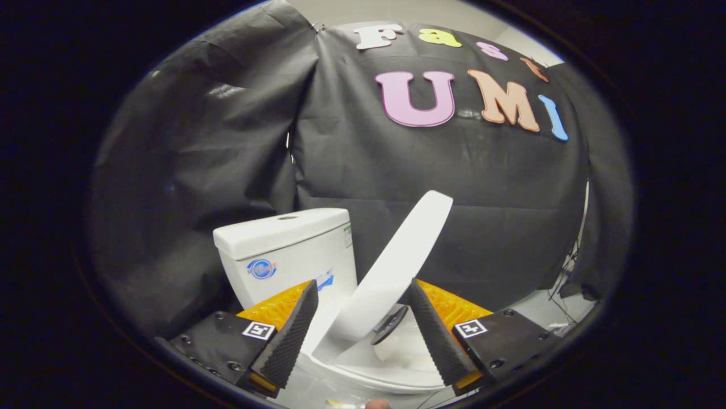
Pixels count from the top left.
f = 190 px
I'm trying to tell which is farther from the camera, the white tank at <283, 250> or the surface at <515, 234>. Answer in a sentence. My answer is the surface at <515, 234>.
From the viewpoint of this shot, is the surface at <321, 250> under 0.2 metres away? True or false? False
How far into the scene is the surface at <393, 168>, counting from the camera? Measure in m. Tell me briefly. Around 0.629 metres.
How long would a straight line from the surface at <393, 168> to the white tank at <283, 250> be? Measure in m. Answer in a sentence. It's about 0.483 metres.
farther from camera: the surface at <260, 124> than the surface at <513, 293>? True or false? False
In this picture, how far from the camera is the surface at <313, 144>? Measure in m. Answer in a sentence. It's about 0.643 metres away.
